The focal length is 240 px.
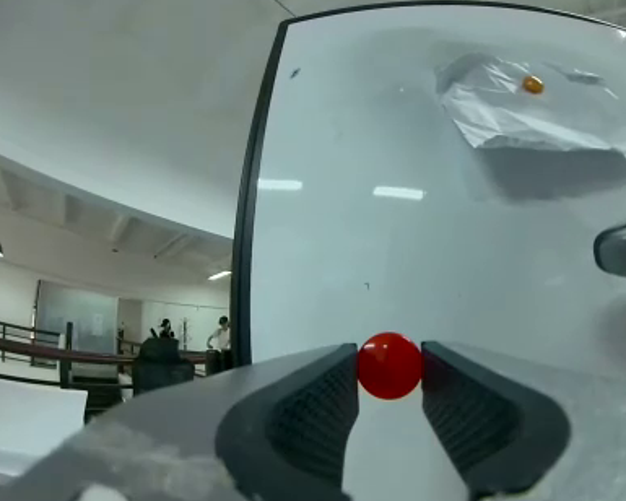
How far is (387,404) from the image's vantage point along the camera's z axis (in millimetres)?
167

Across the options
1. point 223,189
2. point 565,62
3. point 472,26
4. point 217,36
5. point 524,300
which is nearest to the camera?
point 524,300

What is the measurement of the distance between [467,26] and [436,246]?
398mm

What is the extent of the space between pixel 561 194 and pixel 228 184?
2987 mm

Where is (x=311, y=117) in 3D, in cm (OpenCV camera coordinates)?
(-0.8, -15.6, 26.9)

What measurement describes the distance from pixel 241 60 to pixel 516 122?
8.583ft

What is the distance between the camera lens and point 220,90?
2.27 m

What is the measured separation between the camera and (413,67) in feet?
0.82

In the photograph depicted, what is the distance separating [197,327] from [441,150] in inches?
167.56

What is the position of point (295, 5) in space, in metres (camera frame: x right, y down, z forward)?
(-0.297, -2.034, 1.531)

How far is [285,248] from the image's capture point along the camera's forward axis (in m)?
0.23

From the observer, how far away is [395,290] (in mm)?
189

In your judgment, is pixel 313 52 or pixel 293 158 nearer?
pixel 293 158

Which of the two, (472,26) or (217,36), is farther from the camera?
(217,36)

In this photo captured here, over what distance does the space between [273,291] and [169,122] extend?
2.81 metres

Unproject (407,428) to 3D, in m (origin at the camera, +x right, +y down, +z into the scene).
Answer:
(0.062, 0.137, 0.158)

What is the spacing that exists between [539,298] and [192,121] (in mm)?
3121

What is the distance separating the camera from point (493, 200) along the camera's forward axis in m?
0.18

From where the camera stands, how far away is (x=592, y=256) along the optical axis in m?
0.13

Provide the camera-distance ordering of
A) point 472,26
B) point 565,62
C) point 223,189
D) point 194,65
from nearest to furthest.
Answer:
point 565,62, point 472,26, point 194,65, point 223,189

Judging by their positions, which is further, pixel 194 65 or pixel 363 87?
pixel 194 65

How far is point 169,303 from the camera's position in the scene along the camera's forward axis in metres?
3.74

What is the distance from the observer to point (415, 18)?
0.28 m
